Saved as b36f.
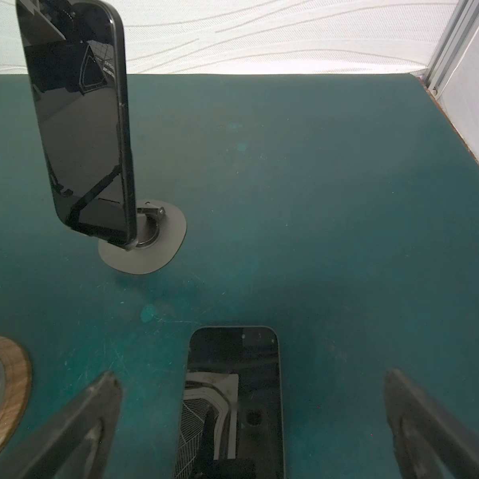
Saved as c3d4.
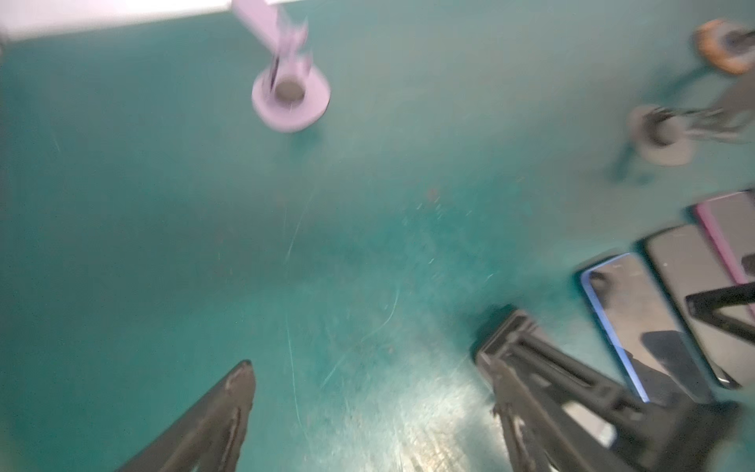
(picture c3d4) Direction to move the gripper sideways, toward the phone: right.
